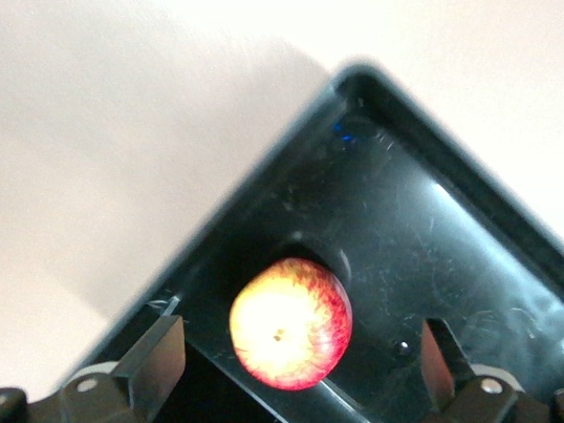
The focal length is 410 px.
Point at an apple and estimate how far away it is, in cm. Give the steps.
Pixel: (289, 322)
Edge pixels: (246, 370), (337, 280)
Size in pixels = √((337 − 246)² + (370 − 280)²) = 128 px
Actual size ≈ 7.4 cm
Distance = focal length × actual size ÷ size in pixels = 410 × 7.4 ÷ 128 = 23.7 cm
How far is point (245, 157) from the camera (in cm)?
28.7
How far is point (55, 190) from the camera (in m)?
0.300
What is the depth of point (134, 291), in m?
0.308
